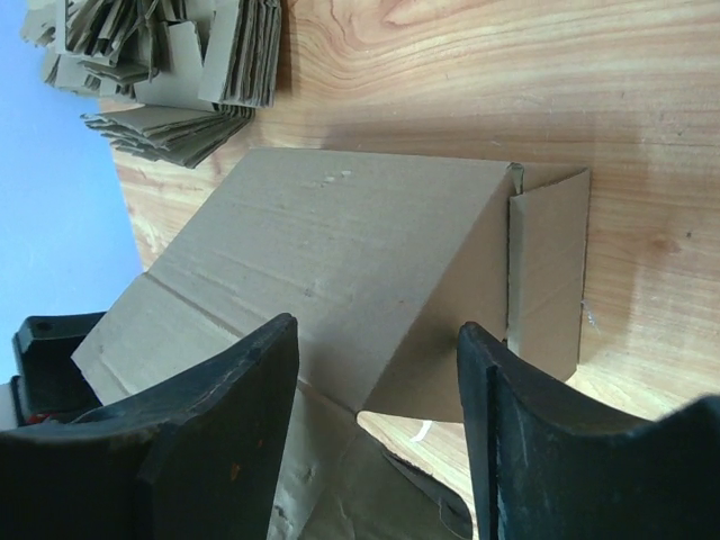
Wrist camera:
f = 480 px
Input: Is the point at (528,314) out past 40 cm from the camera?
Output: no
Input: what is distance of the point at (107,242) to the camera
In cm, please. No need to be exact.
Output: Somewhere near 76 cm.
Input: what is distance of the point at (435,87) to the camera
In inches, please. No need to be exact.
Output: Looks like 9 in.
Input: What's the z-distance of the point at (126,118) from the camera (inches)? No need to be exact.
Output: Somewhere near 14 in.
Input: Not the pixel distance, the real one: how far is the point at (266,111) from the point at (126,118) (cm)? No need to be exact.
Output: I get 10 cm.
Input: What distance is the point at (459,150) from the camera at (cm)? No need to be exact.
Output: Its depth is about 23 cm.
